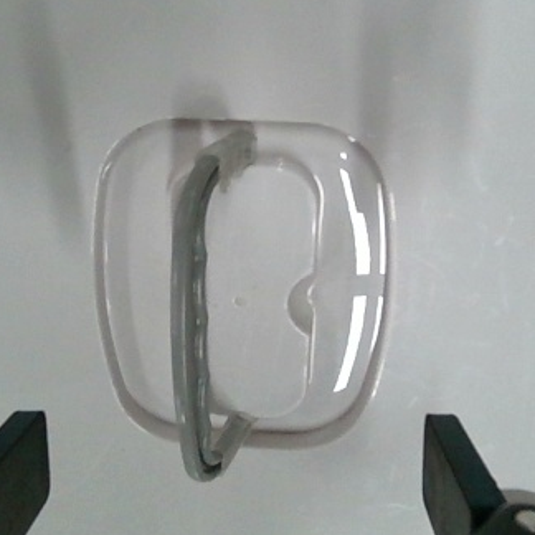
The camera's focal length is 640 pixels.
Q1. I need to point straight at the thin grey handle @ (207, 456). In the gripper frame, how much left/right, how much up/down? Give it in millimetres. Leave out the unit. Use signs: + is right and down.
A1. [-14, 32]

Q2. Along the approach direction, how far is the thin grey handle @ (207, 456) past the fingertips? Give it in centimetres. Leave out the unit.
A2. 6.1

